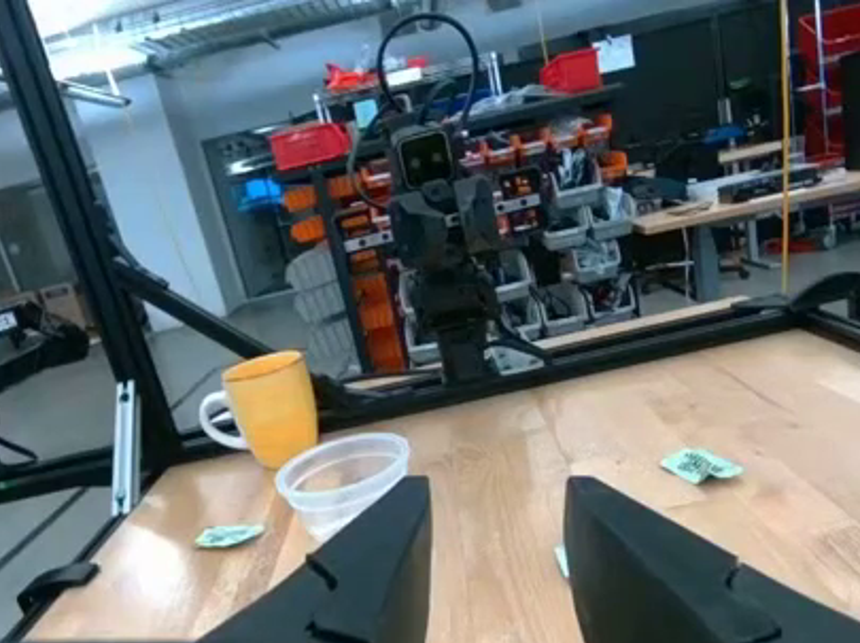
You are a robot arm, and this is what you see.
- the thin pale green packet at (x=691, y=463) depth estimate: 512 millimetres
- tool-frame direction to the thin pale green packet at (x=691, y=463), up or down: down
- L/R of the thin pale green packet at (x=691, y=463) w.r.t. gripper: right
